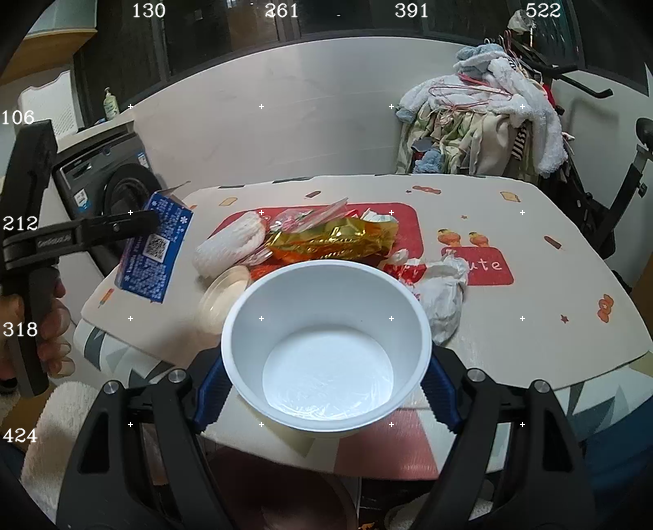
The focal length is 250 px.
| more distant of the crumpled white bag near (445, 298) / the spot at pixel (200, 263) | the spot at pixel (200, 263) |
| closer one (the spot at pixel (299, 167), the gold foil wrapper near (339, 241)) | the gold foil wrapper near (339, 241) |
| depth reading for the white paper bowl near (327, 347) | 11.9 cm |
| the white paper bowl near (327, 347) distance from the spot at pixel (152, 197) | 17.0 cm |
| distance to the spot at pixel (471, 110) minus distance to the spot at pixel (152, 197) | 50.1 cm |
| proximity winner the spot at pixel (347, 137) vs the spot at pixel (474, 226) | the spot at pixel (474, 226) |
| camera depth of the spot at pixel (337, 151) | 118.7 cm |
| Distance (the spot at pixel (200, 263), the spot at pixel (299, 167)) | 102.5 cm |
